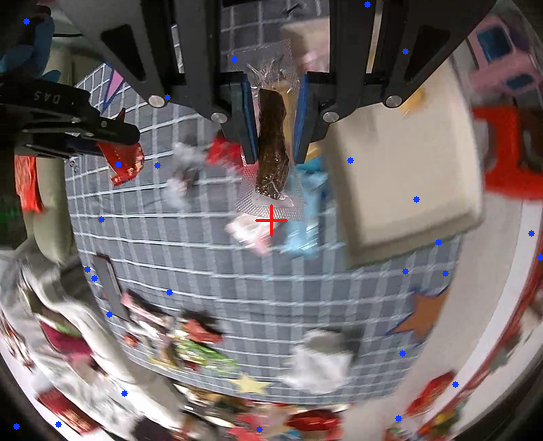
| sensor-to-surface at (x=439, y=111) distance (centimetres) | 18.7 |
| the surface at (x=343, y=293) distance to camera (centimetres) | 26.9 |
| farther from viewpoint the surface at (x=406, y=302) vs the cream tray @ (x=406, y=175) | surface at (x=406, y=302) |
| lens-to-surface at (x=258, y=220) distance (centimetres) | 23.8 |
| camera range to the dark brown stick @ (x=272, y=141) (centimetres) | 11.5 |
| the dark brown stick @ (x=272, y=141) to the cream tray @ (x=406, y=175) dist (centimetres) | 18.9 |
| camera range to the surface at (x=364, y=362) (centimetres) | 29.6 |
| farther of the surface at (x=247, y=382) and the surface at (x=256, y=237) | surface at (x=247, y=382) |
